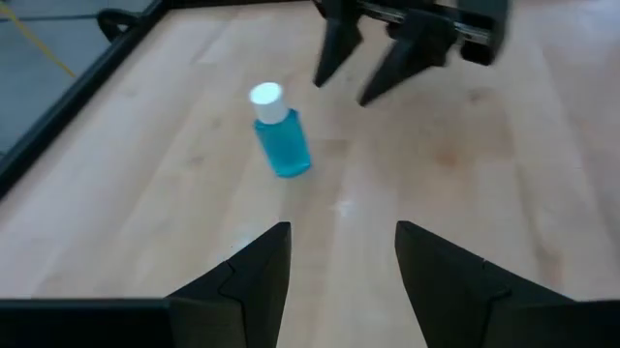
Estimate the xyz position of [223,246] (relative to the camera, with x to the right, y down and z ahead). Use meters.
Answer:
(-0.072, 0.056, 0.254)

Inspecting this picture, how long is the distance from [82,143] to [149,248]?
0.19 meters

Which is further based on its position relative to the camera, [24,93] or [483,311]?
[24,93]

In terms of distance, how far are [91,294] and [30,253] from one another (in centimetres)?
8.8

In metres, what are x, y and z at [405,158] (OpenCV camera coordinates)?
(0.082, -0.017, 0.279)

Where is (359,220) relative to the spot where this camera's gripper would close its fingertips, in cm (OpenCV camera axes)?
(2.7, 1.6, 13.9)

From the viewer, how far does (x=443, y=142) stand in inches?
11.13

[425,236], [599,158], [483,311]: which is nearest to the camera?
[483,311]

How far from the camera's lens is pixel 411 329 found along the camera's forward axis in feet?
0.65

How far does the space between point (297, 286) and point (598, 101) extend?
0.32 metres

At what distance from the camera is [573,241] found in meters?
0.21

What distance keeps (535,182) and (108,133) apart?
1.428 feet

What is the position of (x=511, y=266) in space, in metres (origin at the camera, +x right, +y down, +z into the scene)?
(0.135, 0.061, 0.211)

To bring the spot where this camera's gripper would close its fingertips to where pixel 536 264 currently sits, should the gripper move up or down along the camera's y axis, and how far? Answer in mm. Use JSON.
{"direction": "down", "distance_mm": 40}

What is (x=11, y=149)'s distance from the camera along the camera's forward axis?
1.152 ft

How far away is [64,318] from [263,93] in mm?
199

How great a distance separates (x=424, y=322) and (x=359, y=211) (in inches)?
6.70

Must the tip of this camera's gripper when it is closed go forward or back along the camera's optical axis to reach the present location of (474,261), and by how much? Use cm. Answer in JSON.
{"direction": "back", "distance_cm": 3.6}

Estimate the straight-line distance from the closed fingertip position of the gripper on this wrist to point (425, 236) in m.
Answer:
0.03

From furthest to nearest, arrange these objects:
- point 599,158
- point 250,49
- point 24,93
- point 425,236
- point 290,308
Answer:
point 24,93, point 250,49, point 599,158, point 290,308, point 425,236

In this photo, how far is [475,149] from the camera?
0.27m

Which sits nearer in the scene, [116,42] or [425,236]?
[425,236]

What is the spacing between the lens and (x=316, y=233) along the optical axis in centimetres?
24.8

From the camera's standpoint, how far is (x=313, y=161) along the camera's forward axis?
0.29m

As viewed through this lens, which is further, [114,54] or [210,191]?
[114,54]

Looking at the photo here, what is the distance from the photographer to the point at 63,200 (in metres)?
0.31

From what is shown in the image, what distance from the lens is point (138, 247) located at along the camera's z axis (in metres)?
0.27
